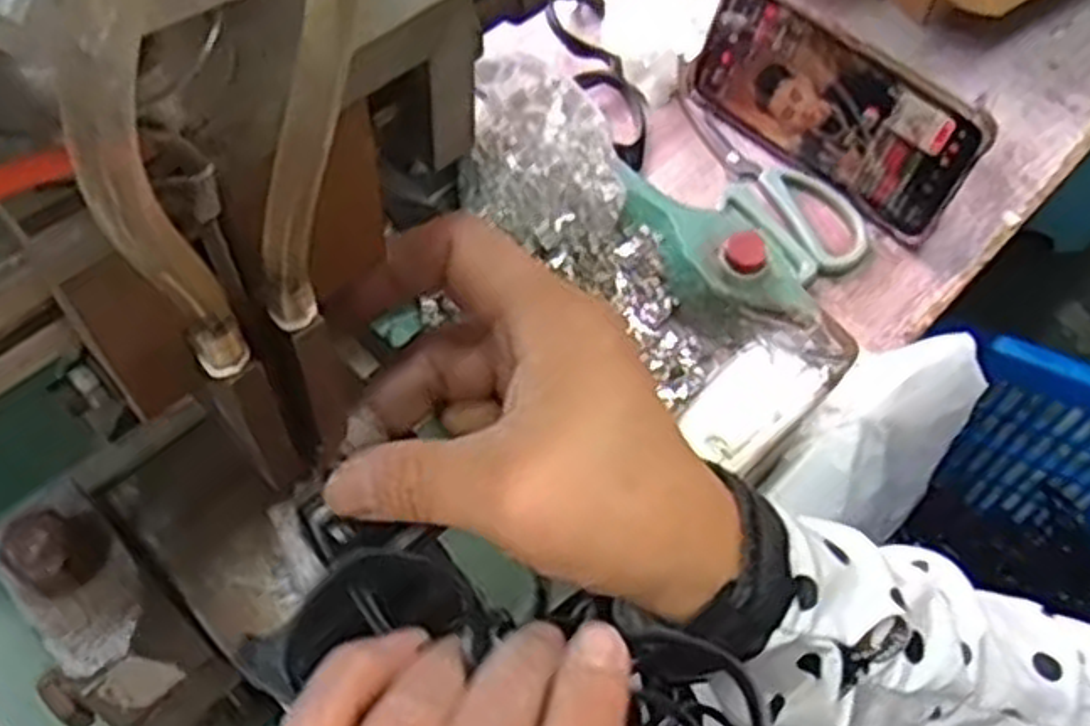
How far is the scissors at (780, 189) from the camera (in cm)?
59.1
